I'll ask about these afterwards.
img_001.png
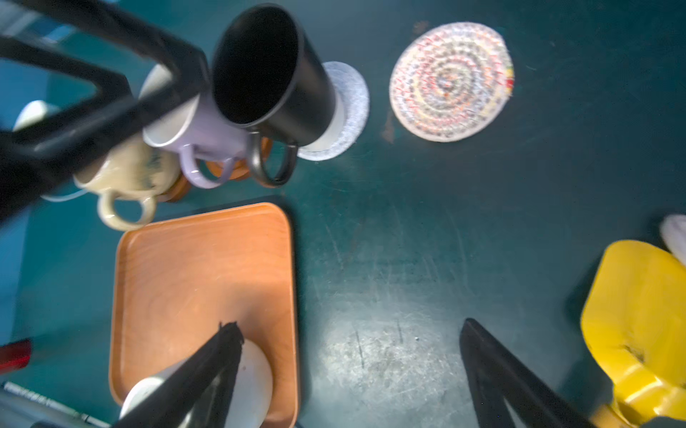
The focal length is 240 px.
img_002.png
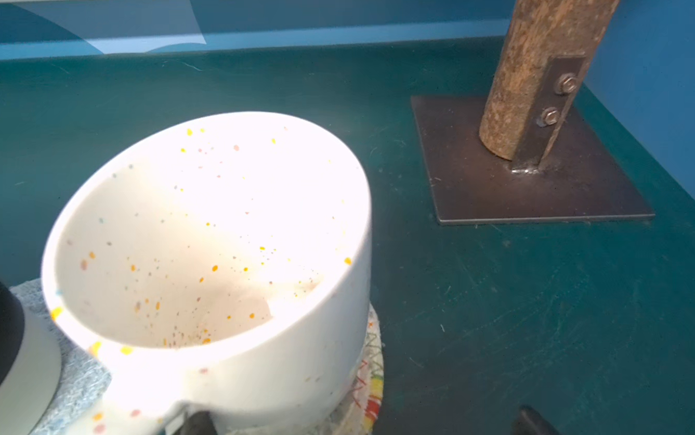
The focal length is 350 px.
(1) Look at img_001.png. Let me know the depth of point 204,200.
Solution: 32.9 centimetres
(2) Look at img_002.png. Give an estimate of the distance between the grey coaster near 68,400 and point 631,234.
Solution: 34.1 centimetres
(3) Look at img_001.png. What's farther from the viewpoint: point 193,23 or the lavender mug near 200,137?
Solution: Point 193,23
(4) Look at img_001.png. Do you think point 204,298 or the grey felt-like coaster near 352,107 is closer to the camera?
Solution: The grey felt-like coaster near 352,107
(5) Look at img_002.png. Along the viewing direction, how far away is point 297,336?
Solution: 8.1 centimetres
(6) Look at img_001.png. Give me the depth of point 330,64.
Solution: 27.8 centimetres
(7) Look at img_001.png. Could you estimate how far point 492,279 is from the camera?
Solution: 19.8 centimetres
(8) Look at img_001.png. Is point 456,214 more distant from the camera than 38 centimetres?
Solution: No
